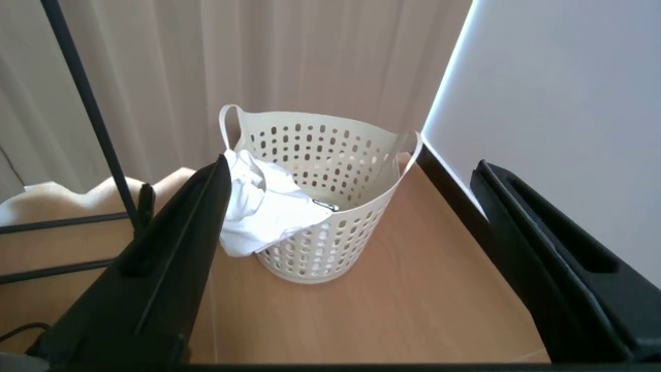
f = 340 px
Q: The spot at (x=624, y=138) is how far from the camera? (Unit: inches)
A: roughly 27.7 inches
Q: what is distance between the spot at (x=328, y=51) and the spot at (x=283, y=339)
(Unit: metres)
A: roughly 0.797 metres
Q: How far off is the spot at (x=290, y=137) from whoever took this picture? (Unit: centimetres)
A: roughly 97.6 centimetres
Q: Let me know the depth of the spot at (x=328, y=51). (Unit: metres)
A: roughly 0.992 metres
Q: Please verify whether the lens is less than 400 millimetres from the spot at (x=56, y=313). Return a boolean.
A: false
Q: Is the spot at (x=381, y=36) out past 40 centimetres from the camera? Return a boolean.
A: true
